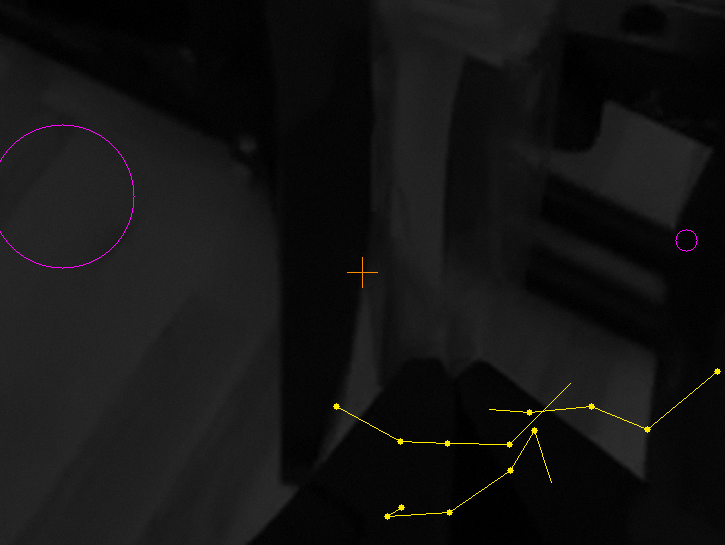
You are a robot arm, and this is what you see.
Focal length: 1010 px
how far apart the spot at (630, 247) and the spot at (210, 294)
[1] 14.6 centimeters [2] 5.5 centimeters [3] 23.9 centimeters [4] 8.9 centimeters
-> [3] 23.9 centimeters
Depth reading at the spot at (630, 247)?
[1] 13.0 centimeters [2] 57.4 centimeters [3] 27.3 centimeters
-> [2] 57.4 centimeters
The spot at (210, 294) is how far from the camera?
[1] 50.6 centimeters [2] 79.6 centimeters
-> [1] 50.6 centimeters
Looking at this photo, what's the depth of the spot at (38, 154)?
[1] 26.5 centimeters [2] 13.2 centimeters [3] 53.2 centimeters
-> [3] 53.2 centimeters
